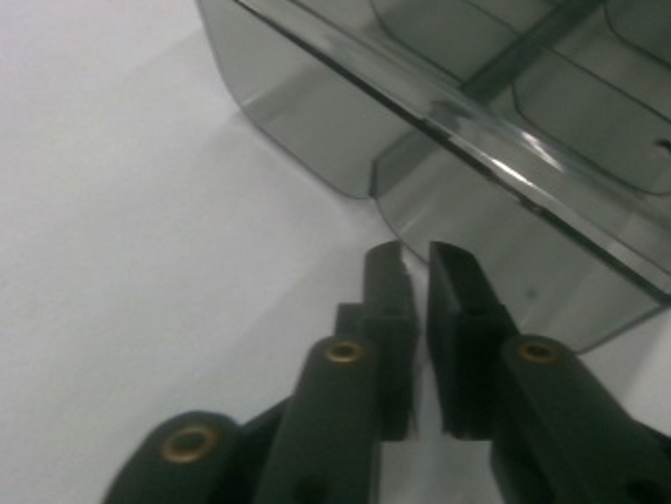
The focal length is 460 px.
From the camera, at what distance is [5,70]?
0.518 feet

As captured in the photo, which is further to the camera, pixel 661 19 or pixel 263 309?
pixel 661 19

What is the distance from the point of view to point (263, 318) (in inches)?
4.52

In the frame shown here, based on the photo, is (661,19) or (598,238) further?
(661,19)

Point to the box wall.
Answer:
(514,261)

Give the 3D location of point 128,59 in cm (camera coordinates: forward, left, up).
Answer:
(15.9, 6.9, 6.5)

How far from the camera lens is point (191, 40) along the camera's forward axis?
0.163 meters

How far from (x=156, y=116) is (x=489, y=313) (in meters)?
0.122

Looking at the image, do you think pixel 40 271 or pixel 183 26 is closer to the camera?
pixel 40 271

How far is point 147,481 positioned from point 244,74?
0.338 ft

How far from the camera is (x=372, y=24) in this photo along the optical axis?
6.32 inches

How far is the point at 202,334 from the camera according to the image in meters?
0.114

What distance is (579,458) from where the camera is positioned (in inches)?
1.85

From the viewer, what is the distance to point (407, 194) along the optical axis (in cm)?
10.3

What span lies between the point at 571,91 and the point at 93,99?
0.156 meters

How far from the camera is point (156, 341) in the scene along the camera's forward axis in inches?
4.46

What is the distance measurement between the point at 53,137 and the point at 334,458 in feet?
0.456

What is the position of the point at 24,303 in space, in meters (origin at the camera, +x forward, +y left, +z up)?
(0.119, 0.077, -0.013)
